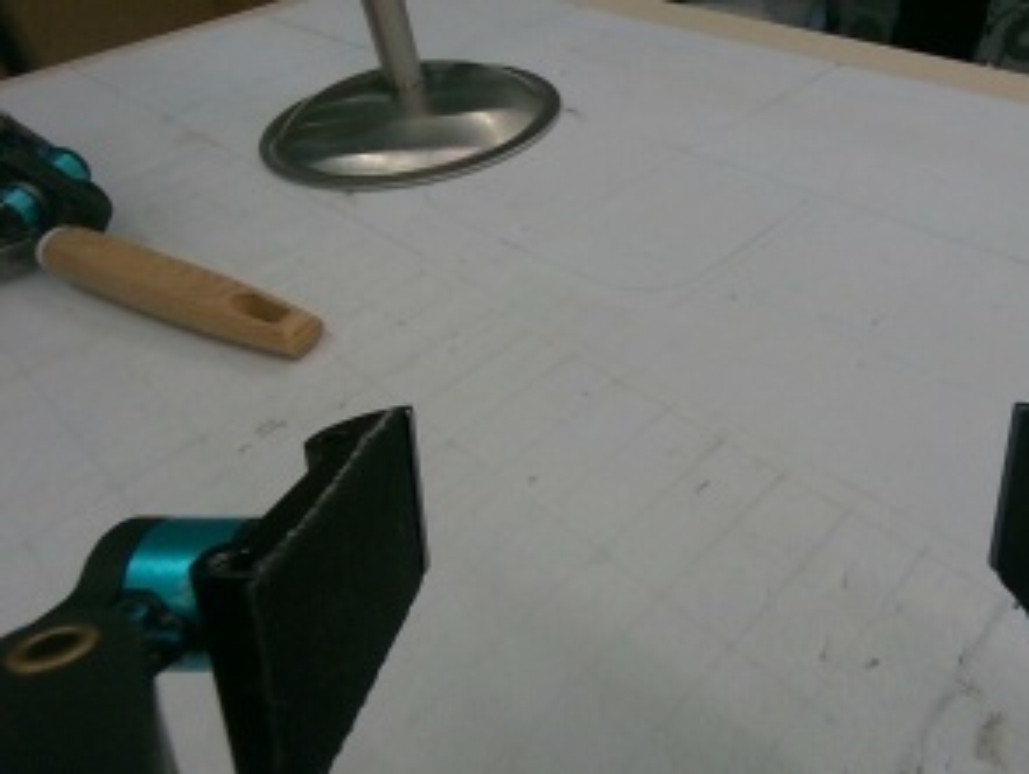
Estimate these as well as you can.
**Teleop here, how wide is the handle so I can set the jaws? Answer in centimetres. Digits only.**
2.2

